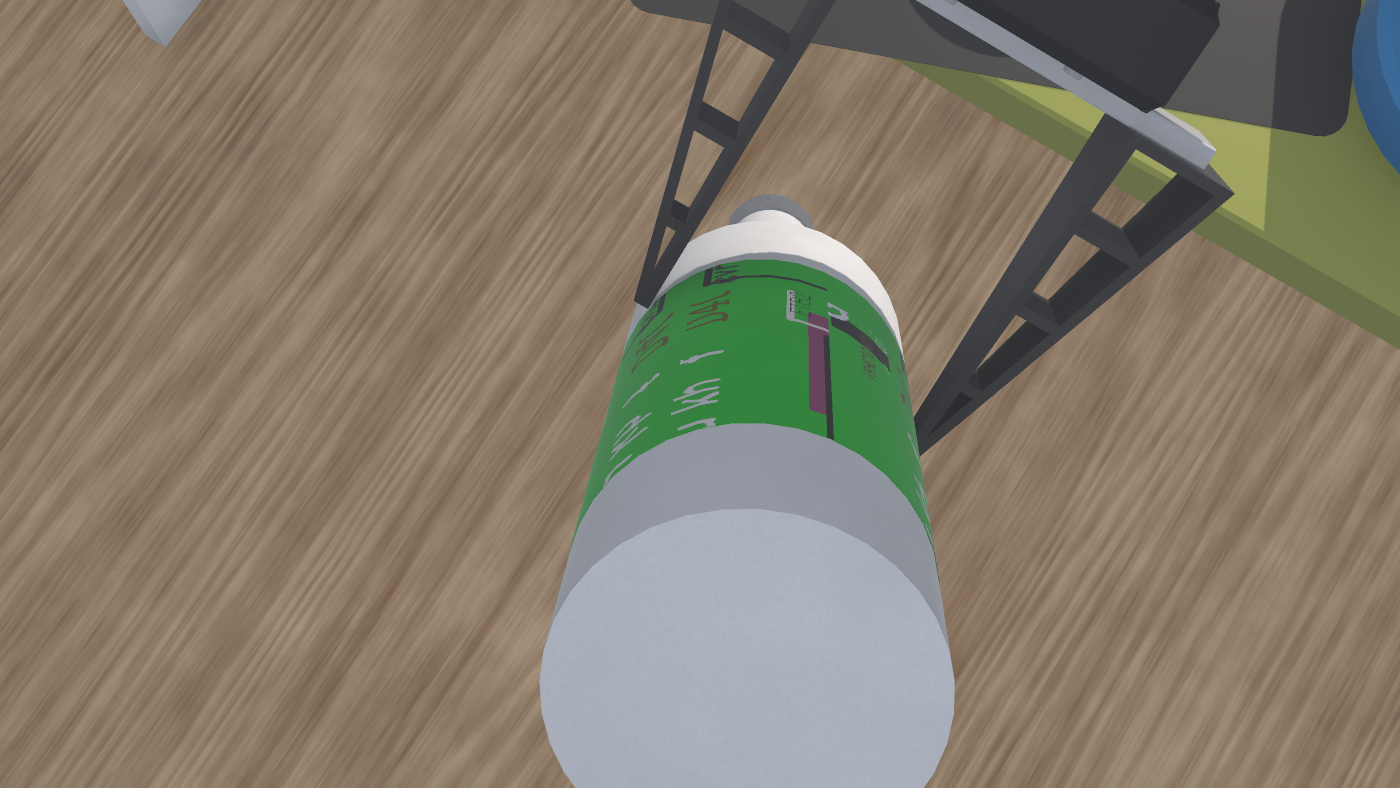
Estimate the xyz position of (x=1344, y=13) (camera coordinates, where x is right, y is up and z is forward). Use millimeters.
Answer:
(258, 152, 724)

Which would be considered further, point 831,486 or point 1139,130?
point 1139,130

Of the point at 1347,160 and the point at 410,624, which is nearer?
the point at 1347,160

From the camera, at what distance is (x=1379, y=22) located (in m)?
0.688

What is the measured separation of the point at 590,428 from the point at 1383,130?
75.9cm

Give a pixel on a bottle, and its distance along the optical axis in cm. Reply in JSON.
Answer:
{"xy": [754, 536], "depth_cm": 31.9}

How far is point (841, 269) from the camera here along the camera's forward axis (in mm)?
468

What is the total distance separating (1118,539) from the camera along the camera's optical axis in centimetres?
134.0

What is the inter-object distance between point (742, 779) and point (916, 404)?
1.042 meters

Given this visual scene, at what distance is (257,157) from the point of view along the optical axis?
1415 millimetres

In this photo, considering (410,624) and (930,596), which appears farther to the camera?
(410,624)

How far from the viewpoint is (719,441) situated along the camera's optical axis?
347 mm

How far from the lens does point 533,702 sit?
1309mm

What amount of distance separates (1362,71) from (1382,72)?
0.062ft

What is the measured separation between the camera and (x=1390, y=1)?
68.8 centimetres

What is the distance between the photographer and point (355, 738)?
1.302m

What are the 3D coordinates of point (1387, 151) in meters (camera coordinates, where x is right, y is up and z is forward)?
(0.266, 0.094, 0.700)

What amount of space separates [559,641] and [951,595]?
102.7 cm
